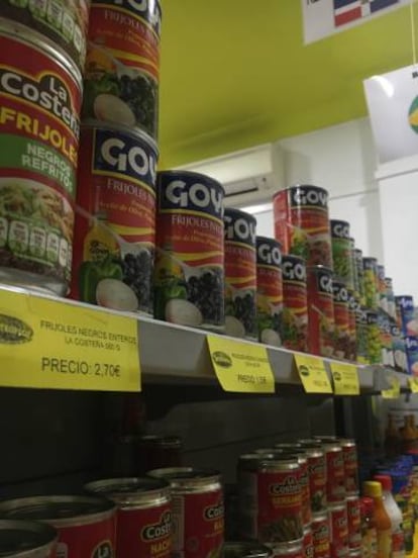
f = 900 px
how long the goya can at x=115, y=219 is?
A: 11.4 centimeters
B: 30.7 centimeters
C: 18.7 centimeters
A
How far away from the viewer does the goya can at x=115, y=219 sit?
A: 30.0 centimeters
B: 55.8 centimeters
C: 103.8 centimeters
B
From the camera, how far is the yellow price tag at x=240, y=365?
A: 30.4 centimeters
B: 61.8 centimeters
B
